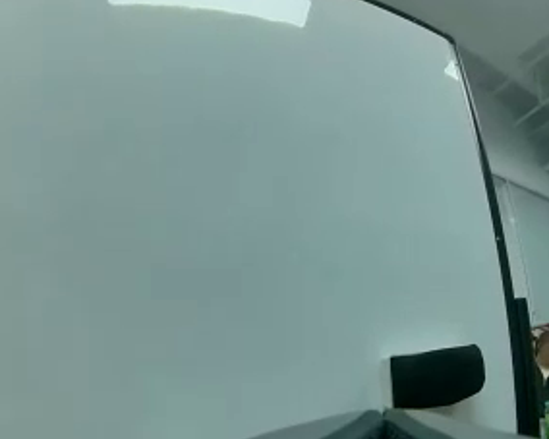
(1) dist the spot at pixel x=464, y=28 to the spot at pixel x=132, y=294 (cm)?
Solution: 285.5 cm
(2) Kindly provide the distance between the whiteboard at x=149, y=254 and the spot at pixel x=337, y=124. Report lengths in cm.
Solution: 24.3 cm
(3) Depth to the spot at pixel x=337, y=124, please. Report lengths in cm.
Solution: 34.4 cm
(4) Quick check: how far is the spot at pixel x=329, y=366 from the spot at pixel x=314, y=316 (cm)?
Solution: 4.8 cm
